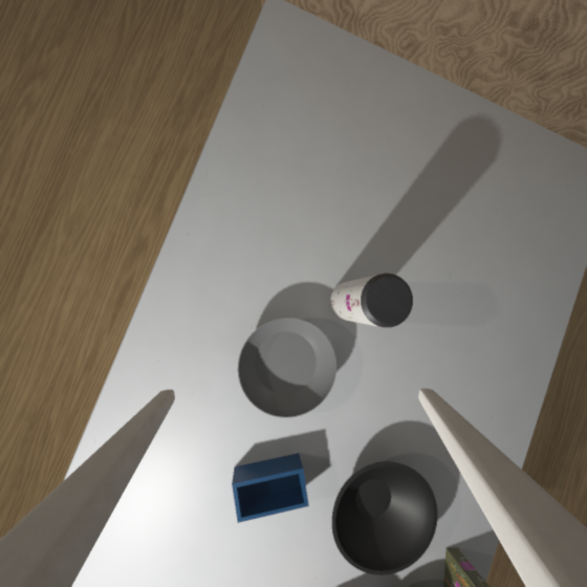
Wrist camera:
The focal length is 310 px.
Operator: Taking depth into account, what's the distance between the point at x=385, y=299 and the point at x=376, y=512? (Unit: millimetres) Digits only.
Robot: 320
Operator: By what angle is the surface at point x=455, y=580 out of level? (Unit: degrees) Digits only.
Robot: 90
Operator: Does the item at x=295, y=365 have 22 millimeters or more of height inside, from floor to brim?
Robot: yes
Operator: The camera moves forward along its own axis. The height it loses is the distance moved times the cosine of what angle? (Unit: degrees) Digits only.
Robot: 7
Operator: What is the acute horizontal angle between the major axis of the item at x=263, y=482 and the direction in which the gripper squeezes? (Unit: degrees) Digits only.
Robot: 8
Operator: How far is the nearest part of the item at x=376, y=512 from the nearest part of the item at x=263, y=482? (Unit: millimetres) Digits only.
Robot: 29
